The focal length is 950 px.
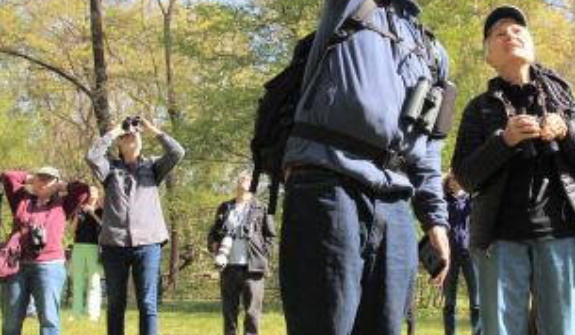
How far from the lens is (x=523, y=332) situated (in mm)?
4549

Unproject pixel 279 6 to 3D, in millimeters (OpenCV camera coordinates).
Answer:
(-168, -3673, 21428)

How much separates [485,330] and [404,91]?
1.50m

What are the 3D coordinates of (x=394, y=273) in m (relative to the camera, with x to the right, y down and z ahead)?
(0.43, 0.42, 3.75)

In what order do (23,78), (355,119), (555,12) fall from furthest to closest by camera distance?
(23,78), (555,12), (355,119)

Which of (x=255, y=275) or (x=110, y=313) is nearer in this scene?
(x=110, y=313)

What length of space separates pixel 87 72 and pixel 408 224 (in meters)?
28.8

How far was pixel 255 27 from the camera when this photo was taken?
21.8 meters

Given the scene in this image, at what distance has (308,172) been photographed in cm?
357

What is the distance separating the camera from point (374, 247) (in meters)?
3.65

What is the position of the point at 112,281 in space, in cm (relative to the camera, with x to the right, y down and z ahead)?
(-162, 106, 898)

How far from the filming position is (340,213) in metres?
3.49

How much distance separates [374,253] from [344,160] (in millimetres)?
411

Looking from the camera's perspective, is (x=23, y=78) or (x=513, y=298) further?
(x=23, y=78)

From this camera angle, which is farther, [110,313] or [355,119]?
[110,313]

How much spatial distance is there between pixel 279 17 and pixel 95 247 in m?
8.35

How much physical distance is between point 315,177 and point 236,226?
8.09 meters

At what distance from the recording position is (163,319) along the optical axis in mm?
16289

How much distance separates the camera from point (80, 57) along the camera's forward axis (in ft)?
101

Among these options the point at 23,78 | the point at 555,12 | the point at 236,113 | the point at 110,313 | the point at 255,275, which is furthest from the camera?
the point at 23,78

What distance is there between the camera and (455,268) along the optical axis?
11.2 m

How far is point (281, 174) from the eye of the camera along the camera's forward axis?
380 centimetres

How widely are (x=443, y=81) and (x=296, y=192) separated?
37.3 inches
